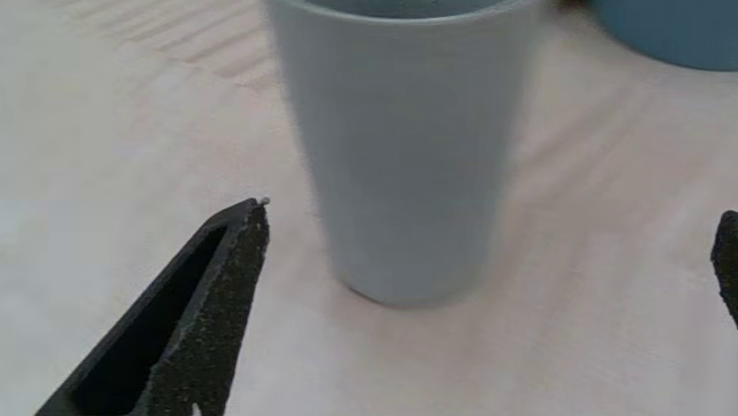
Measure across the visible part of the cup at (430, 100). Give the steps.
True size ≈ 6.7 cm
Opposite edges: (281, 67), (514, 120)
Apparent size = √((514 − 281)² + (120 − 67)²) = 239 px
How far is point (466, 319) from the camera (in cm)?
23.5
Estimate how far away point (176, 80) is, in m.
0.345
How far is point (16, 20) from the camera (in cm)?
38.6
